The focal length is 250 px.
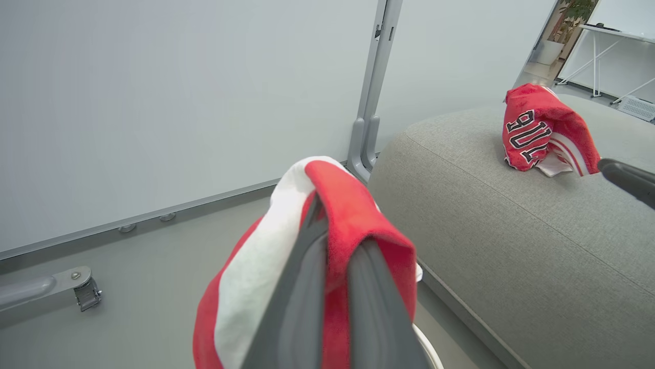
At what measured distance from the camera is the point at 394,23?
2.211ft

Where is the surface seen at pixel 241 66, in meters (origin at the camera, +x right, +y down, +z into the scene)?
(-0.182, -0.231, 0.520)

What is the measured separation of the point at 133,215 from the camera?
566 mm

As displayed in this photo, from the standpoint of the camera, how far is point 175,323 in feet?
1.552

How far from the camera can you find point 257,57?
528 mm

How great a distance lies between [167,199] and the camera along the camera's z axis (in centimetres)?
59.1

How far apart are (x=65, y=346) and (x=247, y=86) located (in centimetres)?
60.3

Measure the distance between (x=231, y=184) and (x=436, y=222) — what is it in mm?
510

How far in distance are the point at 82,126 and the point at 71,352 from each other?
0.404 m

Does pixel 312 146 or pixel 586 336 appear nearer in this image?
pixel 586 336

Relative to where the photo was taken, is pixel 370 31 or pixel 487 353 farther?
pixel 370 31

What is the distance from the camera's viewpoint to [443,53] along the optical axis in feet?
2.760

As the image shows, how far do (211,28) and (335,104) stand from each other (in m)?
0.362

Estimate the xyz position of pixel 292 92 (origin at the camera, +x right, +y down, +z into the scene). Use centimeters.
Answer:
(-8.7, -20.8, 61.9)

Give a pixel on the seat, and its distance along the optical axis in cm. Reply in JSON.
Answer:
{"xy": [512, 231], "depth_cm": 37.4}

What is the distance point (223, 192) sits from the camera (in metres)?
0.672

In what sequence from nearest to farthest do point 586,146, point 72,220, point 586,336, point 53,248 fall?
point 586,336, point 586,146, point 72,220, point 53,248

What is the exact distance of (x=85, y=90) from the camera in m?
0.400
